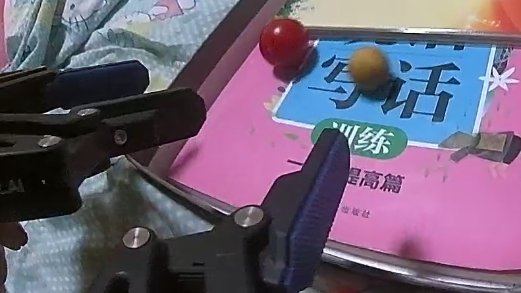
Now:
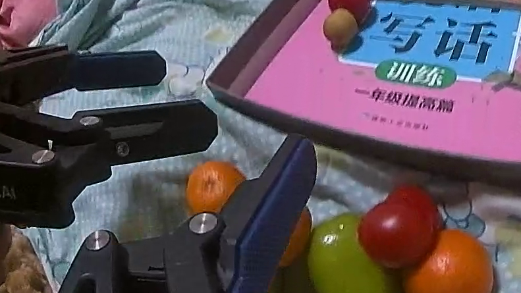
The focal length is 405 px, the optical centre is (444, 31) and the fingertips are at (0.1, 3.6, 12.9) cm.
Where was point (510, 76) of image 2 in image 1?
[475, 139]
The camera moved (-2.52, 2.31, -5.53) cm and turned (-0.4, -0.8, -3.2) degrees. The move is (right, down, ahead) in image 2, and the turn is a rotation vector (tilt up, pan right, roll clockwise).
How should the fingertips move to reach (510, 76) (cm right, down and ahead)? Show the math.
Same point in image 1: (475, 139)
Lens distortion: small
With the camera's turn undone = (475, 139) rotated by (0.4, 0.8, 3.2) degrees = (475, 138)
Parallax in y = 138 − 76 = 62 px
Pixels from centre = 138 − 31 = 107 px
Depth = (focal length × move down − pixels from centre × move ahead) ÷ parallax = (405 × 2.31 − 107 × (-5.53)) ÷ 62 = (935.55 − (-591.71)) ÷ 62 = 1527.26 ÷ 62 = 24.6 cm
Right of the camera = (x − centre x) × depth ÷ focal length = (510 − 444) × 24.6 ÷ 405 = 4.0 cm
Down from the camera = (y − centre y) × depth ÷ focal length = (76 − 31) × 24.6 ÷ 405 = 2.7 cm
From the fingertips = (right, down, depth) − fingertips = (4.0, 2.7, 24.6) − (0.1, 3.6, 12.9) = (3.9, -0.9, 11.7) cm
Would the fingertips close on that exact spot? no
